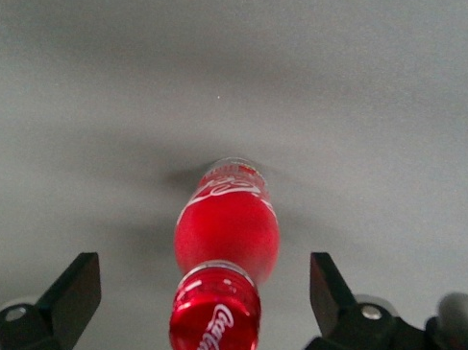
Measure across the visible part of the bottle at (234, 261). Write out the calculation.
True size ~ 4.2 cm
Opposite edges: (177, 259), (274, 264)
Size in pixels = sqrt((274 - 177)**2 + (264 - 259)**2) = 97 px
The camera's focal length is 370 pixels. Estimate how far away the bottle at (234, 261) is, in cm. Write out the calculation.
Depth = focal length * true size / size in pixels = 370 * 4.2 / 97 = 16.0 cm
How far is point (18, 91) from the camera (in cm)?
28.5
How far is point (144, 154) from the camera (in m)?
0.285
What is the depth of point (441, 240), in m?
0.280
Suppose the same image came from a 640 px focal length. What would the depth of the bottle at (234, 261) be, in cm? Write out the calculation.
Depth = focal length * true size / size in pixels = 640 * 4.2 / 97 = 27.7 cm
